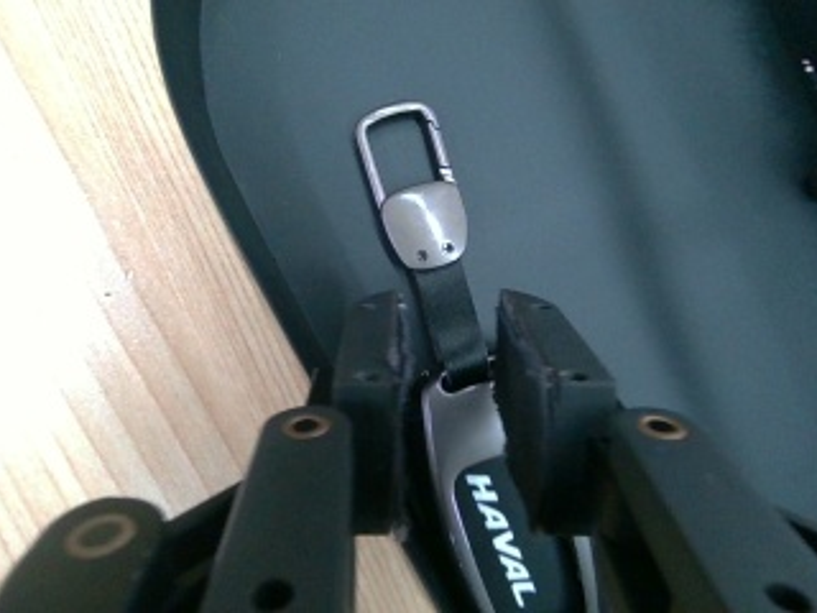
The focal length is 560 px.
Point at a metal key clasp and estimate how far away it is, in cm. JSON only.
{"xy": [425, 218], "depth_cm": 13.9}
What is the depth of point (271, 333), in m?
0.15
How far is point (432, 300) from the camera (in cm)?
12.8
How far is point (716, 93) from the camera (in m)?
0.15
